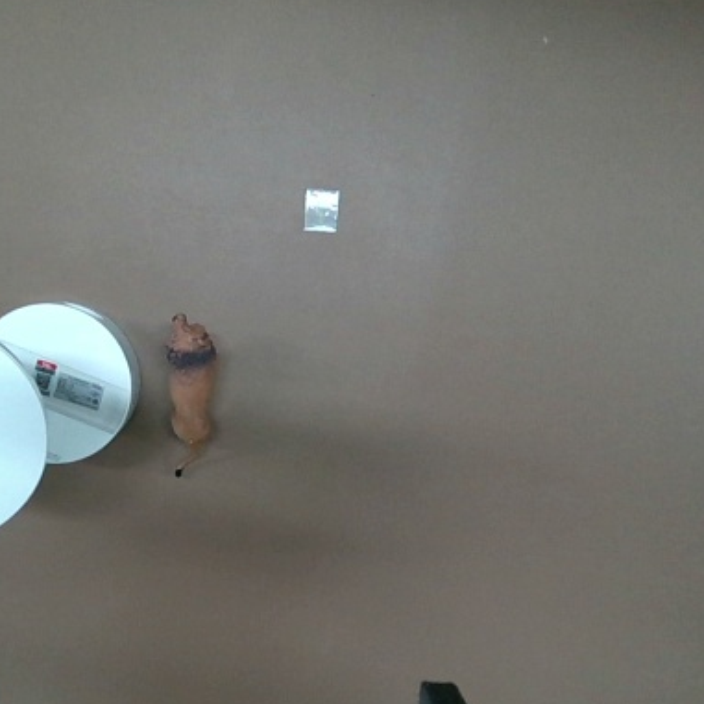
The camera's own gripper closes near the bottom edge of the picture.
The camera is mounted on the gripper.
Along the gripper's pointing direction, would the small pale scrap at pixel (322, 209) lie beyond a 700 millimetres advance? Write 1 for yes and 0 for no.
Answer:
0
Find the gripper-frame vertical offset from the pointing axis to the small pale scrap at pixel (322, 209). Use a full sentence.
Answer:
In gripper coordinates, the vertical correction needed to align with the small pale scrap at pixel (322, 209) is 190 millimetres up.
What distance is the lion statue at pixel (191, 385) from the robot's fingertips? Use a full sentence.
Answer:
The lion statue at pixel (191, 385) is located 351 millimetres from the end effector's fingertips.
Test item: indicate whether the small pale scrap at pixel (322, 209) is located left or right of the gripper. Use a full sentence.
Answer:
The side of the gripper that the small pale scrap at pixel (322, 209) is on is the right.
